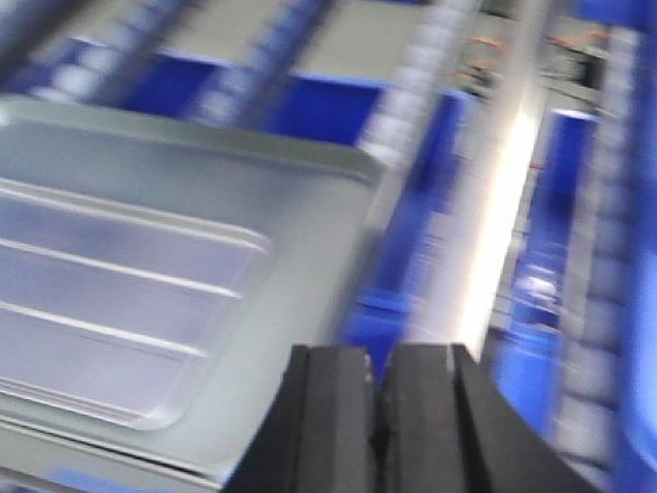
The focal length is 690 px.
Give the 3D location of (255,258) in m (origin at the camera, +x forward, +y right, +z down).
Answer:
(0.430, -0.045, 0.007)

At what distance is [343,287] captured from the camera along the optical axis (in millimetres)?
399

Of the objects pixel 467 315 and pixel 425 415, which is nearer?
pixel 425 415

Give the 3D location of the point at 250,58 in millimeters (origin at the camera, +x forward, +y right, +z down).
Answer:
(643, -73, -177)

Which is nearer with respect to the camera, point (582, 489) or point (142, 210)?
point (582, 489)

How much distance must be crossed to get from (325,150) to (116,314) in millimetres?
191

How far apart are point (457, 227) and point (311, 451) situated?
0.360 metres

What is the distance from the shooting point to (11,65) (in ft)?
1.984

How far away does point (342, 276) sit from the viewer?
408 mm

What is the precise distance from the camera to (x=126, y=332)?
385mm

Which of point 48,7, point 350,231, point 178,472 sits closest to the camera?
point 178,472

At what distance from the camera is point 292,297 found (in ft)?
1.331

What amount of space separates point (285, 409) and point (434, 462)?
0.021m

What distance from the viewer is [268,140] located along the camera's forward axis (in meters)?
0.516

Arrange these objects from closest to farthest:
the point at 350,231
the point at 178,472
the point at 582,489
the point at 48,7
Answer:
the point at 582,489, the point at 178,472, the point at 350,231, the point at 48,7

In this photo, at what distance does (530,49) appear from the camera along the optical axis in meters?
0.552

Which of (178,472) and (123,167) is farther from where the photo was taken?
(123,167)

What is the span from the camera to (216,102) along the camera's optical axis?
1.982 ft

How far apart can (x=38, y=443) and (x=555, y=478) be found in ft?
1.072

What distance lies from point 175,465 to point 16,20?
1.534 ft

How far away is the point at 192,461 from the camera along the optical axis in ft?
1.060

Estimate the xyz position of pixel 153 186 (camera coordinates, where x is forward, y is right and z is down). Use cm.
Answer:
(47.2, -11.8, -4.1)

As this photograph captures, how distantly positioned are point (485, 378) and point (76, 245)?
15.02 inches
